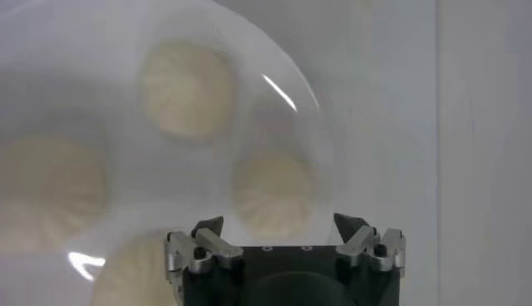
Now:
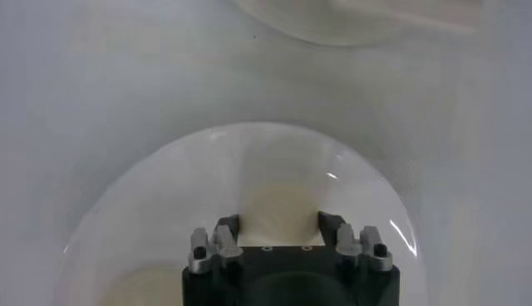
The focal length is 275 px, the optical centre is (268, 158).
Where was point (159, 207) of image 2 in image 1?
[42, 72]
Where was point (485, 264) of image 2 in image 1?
[387, 151]
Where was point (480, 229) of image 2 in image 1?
[380, 120]
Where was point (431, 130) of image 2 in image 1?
[330, 28]
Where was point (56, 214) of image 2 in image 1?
out of view
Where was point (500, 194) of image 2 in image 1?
[394, 90]
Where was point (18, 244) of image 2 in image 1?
out of view
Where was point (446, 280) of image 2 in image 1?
[355, 166]
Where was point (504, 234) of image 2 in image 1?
[400, 126]
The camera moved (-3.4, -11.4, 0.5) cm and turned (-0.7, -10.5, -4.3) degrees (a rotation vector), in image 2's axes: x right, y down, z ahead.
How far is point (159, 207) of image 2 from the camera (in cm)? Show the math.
Match in image 1: (42, 72)
Lens distortion: small
Without the rotation = (42, 72) rotated by (0.7, 10.5, 4.3) degrees = (121, 65)
Parallax in y = 65 − 207 = -142 px
Pixels from centre = 65 − 158 = -93 px
Depth = (focal length × move down − pixels from centre × move ahead) ÷ parallax = (275 × (-11.4) − (-93) × 0.5) ÷ (-142) = (-3135 − (-46.5)) ÷ (-142) = -3088.5 ÷ (-142) = 21.8 cm
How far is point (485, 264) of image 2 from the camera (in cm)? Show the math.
Match in image 1: (387, 151)
Lens distortion: small
Without the rotation = (387, 151) rotated by (0.7, 10.5, 4.3) degrees = (453, 159)
Parallax in y = 159 − 264 = -105 px
Pixels from centre = 159 − 158 = 1 px
Depth = (focal length × move down − pixels from centre × move ahead) ÷ parallax = (275 × (-11.4) − 1 × 0.5) ÷ (-105) = (-3135 − 0.5) ÷ (-105) = -3135.5 ÷ (-105) = 29.9 cm
